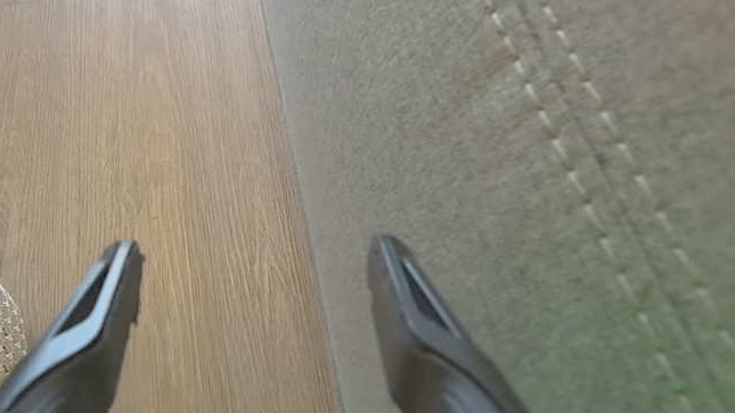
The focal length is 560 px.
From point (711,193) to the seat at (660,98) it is 19 mm.
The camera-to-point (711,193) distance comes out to 103 mm.
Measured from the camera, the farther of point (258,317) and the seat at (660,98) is point (258,317).
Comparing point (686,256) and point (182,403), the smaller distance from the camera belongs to point (686,256).
